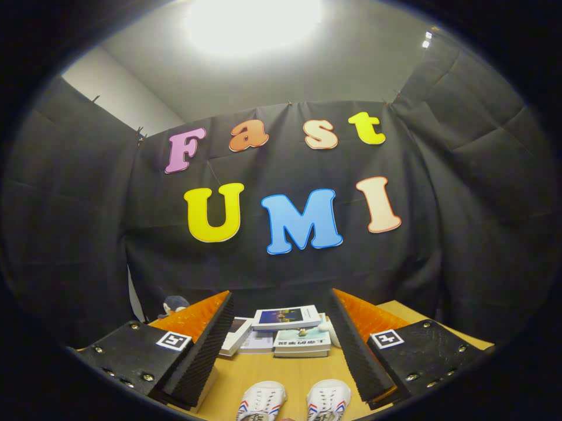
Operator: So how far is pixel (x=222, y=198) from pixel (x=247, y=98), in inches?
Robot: Around 74.1 in.
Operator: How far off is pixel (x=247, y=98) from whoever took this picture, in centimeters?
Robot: Around 202.7 cm.
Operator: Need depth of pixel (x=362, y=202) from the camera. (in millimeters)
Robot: Around 897 mm.
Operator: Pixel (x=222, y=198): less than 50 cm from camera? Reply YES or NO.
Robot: NO.
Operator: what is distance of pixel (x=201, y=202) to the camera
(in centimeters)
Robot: Around 98.4 cm.
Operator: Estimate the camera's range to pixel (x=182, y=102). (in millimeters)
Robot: Around 1891 mm.
